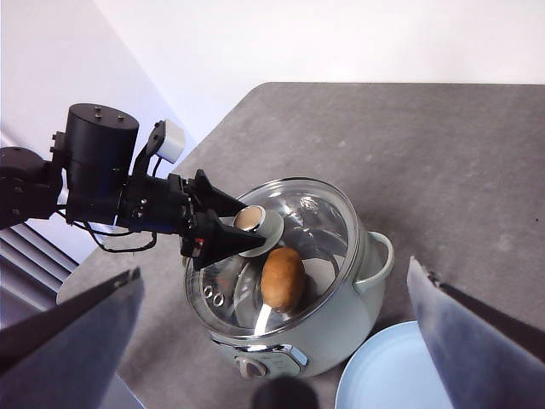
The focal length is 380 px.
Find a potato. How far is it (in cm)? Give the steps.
Pixel: (283, 277)
Opposite edges: (278, 311), (287, 247)
Size in pixels = √((287 − 278)² + (311 − 247)²) = 65 px
Real size ≈ 8.7 cm
Depth = focal length × real size ÷ size in pixels = 380 × 8.7 ÷ 65 = 50.9 cm
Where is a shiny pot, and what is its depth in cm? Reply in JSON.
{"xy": [305, 341], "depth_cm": 42.2}
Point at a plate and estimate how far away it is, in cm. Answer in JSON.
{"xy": [390, 372], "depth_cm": 45.7}
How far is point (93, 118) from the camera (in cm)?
34.0
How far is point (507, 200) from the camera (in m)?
0.543
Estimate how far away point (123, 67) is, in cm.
146.5
